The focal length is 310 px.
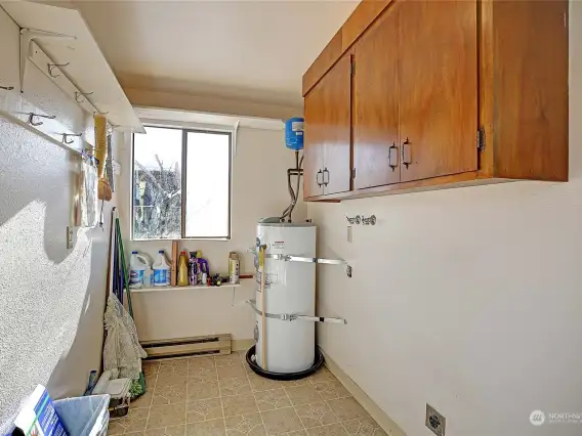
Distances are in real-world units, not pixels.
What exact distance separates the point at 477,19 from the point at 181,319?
122 inches

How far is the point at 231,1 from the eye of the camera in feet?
5.22

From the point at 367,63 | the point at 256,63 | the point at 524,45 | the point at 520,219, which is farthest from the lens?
the point at 256,63

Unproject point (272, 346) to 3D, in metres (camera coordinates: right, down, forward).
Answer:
(-0.17, 1.13, 2.67)

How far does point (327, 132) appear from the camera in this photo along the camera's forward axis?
6.35ft

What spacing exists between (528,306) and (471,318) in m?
0.27

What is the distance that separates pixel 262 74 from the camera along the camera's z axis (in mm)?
2434

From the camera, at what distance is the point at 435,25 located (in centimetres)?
110

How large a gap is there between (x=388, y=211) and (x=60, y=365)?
6.87 feet

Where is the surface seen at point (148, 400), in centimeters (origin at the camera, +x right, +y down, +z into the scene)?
(-108, 138, 226)

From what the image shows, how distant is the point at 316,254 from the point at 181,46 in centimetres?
201

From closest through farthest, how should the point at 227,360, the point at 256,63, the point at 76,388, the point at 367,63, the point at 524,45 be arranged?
the point at 524,45 < the point at 367,63 < the point at 76,388 < the point at 256,63 < the point at 227,360

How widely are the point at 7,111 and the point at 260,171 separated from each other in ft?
7.47

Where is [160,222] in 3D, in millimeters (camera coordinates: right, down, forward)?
(-1305, 46, 2989)

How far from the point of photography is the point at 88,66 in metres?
1.53

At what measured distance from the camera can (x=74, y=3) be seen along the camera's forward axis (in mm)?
1532

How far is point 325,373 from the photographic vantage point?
2.78 m

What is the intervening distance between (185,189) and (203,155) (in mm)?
408

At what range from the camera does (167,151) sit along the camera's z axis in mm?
3019

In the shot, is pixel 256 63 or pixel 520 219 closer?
pixel 520 219

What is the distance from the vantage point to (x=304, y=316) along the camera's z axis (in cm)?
274

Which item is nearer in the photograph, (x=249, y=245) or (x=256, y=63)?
(x=256, y=63)

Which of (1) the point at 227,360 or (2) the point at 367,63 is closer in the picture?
(2) the point at 367,63
